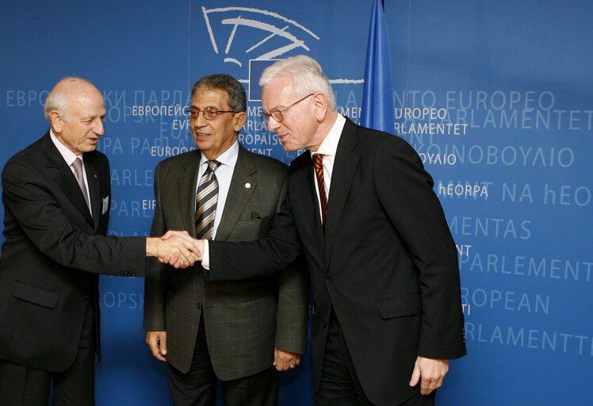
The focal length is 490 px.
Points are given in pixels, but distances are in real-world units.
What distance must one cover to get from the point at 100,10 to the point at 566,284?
126 inches

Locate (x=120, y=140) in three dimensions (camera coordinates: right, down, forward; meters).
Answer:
(-1.14, -0.40, 3.16)

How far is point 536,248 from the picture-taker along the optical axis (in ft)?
8.48

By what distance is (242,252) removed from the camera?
6.66 ft

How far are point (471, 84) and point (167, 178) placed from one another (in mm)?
1658

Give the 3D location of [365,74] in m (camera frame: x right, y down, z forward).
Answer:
(0.36, -0.68, 2.58)

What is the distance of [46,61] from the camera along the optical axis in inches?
128

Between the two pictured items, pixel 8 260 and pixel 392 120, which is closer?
pixel 8 260

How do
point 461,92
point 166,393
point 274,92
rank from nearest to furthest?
point 274,92 < point 461,92 < point 166,393

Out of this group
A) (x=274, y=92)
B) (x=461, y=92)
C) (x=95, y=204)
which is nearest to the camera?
(x=274, y=92)

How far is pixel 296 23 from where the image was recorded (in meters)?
2.85

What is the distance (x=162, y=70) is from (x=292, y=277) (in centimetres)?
170

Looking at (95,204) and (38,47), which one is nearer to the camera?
(95,204)

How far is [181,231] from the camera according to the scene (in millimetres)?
2076

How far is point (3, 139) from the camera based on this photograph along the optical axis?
3.32 meters

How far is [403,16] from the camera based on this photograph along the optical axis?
8.87 ft

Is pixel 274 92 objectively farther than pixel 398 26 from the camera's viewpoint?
No

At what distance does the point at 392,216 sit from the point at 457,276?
291mm

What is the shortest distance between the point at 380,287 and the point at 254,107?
1.61 meters

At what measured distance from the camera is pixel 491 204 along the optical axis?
2.64 metres

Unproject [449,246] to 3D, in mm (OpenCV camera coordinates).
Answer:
(502, 141, 1609)

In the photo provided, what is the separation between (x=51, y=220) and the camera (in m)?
1.95

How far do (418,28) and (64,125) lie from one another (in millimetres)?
1867
